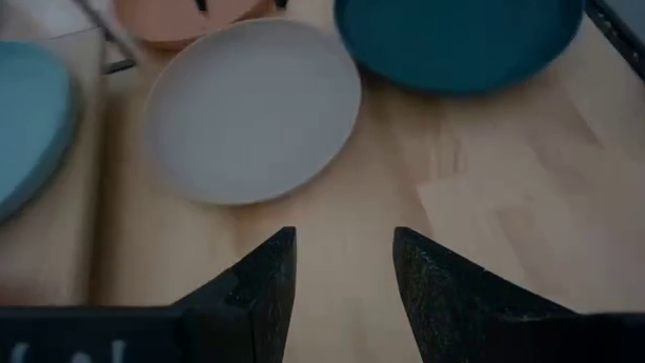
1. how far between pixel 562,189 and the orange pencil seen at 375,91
not in this picture
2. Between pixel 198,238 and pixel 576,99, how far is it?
~318 millimetres
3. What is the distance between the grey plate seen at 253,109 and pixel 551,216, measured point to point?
~250 millimetres
